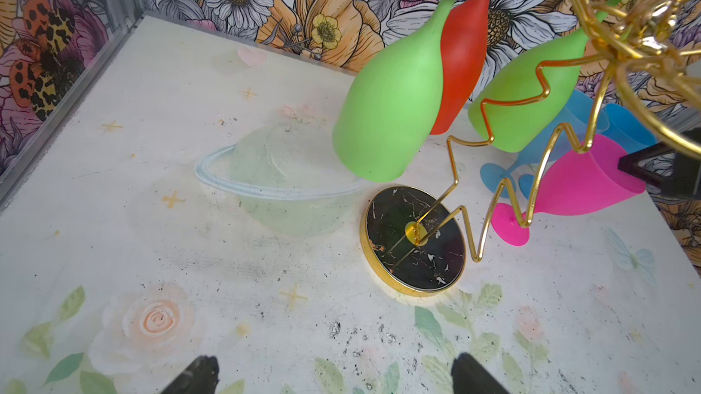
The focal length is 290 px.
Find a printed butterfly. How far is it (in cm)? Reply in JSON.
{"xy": [43, 79], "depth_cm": 39.7}
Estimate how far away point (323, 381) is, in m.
0.306
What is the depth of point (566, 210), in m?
0.401
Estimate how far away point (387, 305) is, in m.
0.366
